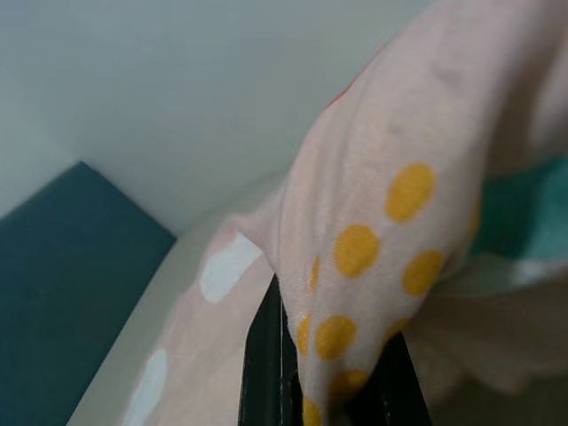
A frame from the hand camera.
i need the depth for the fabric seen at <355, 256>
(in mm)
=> 59 millimeters.
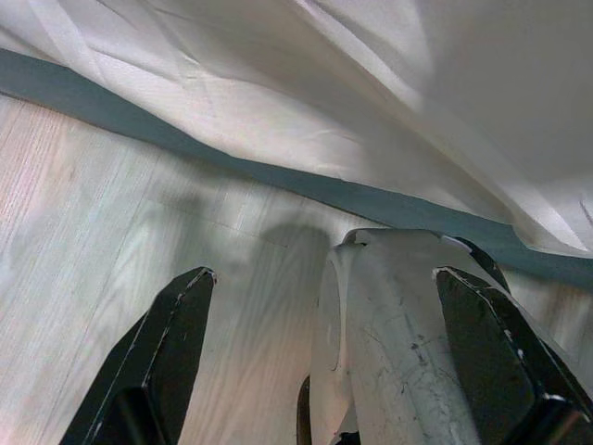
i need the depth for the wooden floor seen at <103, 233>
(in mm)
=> 468 millimeters.
